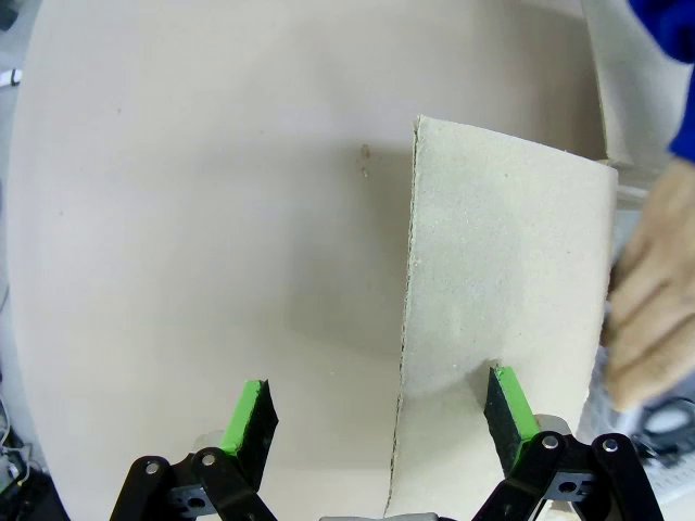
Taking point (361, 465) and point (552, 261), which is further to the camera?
point (361, 465)

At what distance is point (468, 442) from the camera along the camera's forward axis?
14.4 centimetres

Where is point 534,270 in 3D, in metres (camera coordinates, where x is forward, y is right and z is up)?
(0.138, 0.071, -0.002)

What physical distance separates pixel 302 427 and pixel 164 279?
6.16 inches

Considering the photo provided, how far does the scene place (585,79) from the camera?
25.6 centimetres

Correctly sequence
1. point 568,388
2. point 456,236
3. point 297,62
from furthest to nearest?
point 297,62 > point 568,388 > point 456,236

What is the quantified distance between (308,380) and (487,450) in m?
0.166

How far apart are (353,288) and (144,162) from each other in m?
0.182

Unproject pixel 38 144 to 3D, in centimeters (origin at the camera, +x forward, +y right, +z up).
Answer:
(25.6, -26.9, 10.6)

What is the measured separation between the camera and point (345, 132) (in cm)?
26.1

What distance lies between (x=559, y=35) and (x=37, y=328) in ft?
1.710

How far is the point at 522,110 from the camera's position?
0.260m

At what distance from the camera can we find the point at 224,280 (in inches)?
10.84

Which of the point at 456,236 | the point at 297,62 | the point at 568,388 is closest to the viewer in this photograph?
the point at 456,236

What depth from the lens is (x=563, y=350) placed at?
0.149 m

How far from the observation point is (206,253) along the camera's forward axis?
272mm

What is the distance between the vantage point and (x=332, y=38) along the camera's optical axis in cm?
25.0

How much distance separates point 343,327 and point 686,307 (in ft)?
0.719

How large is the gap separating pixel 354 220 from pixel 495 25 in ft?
0.624

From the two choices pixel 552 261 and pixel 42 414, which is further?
pixel 42 414

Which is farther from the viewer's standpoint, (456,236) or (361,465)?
(361,465)

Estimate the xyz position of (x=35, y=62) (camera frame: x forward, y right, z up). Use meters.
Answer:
(0.243, -0.288, 0.188)

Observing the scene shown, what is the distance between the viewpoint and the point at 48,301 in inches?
10.88
